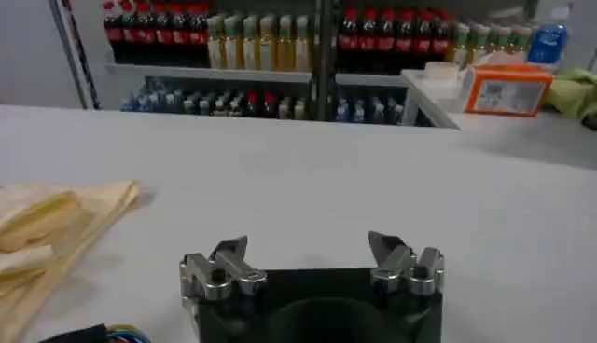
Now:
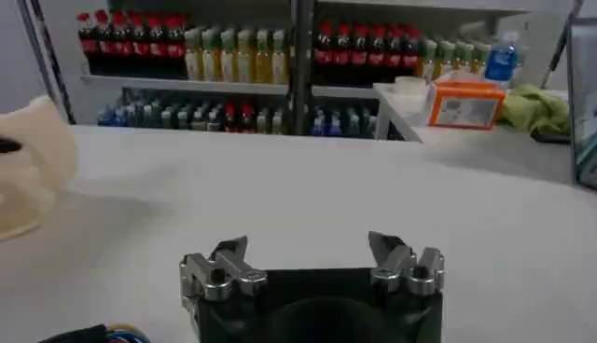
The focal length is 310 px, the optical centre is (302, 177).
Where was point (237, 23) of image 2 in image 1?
[259, 10]
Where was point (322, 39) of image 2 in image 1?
[347, 24]
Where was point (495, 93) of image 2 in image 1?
[542, 76]
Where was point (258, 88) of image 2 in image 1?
[281, 76]
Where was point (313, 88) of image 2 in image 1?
[337, 76]
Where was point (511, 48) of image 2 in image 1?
[560, 27]
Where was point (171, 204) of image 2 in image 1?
[196, 189]
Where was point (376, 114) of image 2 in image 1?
[402, 102]
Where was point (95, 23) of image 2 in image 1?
[120, 12]
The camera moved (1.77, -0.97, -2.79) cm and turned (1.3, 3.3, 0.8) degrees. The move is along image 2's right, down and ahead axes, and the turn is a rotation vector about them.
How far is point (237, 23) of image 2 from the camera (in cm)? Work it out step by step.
Same point in image 1: (259, 10)
Lens distortion: small
With the camera's turn undone = (259, 10) rotated by (-1.3, -3.3, -0.8) degrees = (239, 18)
Shift in y = 18 - 23 = -5 px, too small to triangulate
Depth ≈ 148.6 cm
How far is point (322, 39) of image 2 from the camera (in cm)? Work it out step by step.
Same point in image 1: (347, 24)
Lens distortion: small
With the camera's turn undone = (347, 24) rotated by (-1.3, -3.3, -0.8) degrees = (326, 33)
Shift in y = 33 - 39 = -6 px, too small to triangulate
Depth ≈ 121.4 cm
